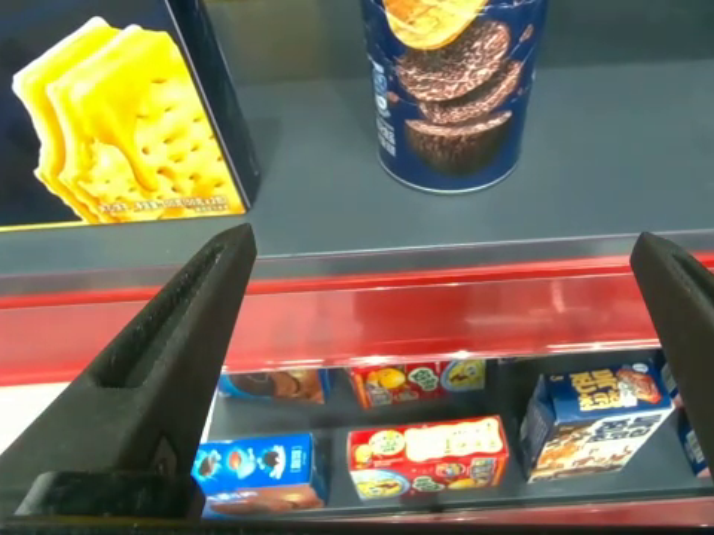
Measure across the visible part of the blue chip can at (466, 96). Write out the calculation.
Physical size ~ 6.0 cm
Opposite edges: (374, 96), (528, 96)
Size in the image = 528 - 374 = 154 px
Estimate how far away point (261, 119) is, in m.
0.247
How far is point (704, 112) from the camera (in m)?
0.239
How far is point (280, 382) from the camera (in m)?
0.543
